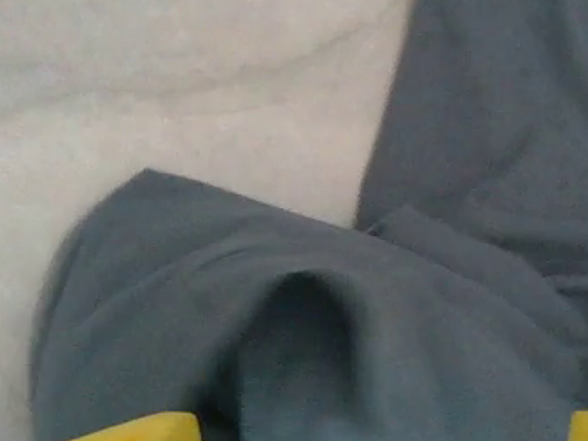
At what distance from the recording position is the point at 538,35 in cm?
32.2

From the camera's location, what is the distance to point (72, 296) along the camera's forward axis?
25.5cm

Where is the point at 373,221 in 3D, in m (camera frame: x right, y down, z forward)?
(0.035, 0.000, 0.297)

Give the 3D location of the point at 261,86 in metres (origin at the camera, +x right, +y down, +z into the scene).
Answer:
(-0.013, -0.058, 0.297)

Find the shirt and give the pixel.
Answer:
(564, 168)

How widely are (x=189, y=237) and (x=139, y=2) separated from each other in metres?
0.105

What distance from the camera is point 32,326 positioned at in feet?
0.856

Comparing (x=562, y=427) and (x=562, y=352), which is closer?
(x=562, y=427)

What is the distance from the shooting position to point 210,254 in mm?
243

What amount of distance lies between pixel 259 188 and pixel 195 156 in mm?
29

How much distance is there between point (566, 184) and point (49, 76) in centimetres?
23.0

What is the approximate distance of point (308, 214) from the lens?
0.967ft

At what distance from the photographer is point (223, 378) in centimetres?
22.8

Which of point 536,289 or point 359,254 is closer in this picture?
point 359,254

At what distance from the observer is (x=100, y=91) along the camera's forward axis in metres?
0.278

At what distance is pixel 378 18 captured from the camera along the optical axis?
317mm

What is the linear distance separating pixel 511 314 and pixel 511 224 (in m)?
0.049

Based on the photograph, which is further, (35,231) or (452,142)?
(452,142)
